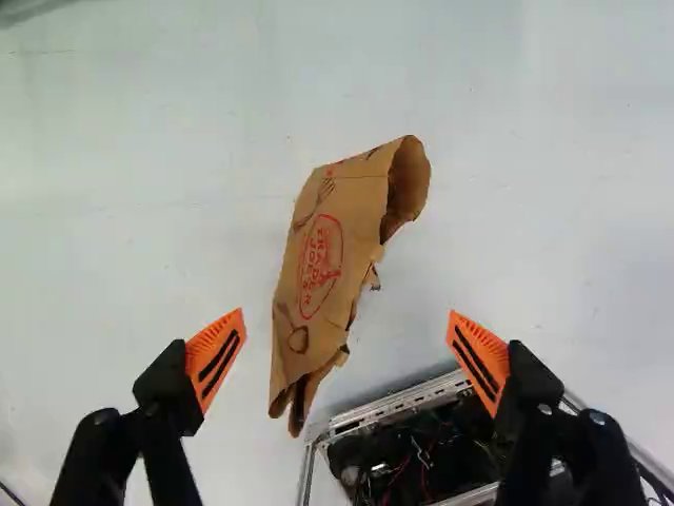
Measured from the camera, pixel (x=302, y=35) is 505 mm away.
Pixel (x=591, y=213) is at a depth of 585 mm.
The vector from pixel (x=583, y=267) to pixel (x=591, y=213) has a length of 132 mm.
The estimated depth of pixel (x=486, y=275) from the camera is 616 mm.
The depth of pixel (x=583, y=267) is 612 mm.
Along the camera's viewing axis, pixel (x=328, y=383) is 668 mm out.
